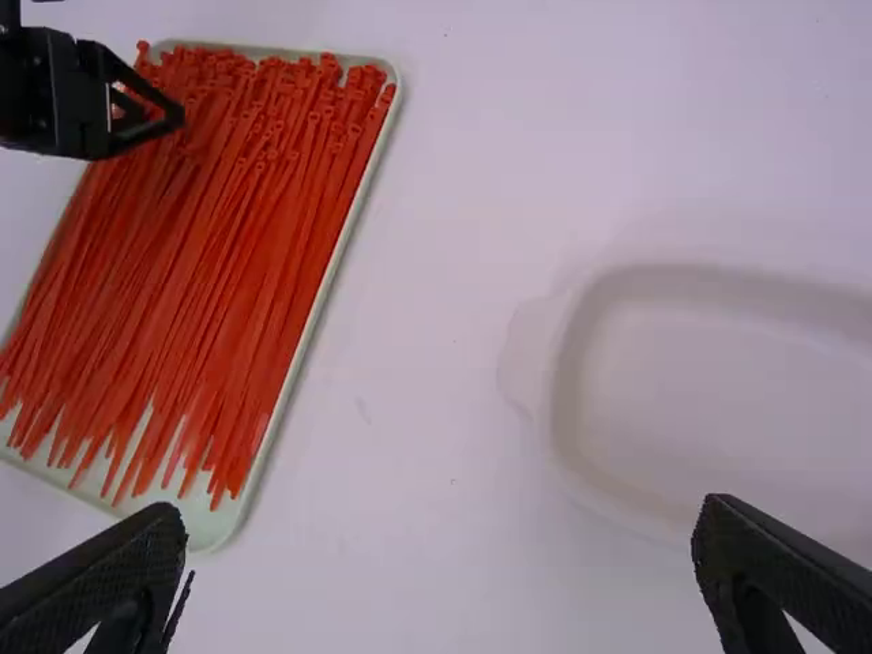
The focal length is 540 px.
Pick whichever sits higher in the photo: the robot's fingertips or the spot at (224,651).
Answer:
the robot's fingertips
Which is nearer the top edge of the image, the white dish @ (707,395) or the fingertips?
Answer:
the white dish @ (707,395)
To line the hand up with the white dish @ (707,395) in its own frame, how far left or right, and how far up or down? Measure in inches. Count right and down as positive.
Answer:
(+5.8, +3.4)
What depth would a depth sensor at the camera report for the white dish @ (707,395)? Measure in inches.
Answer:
11.6
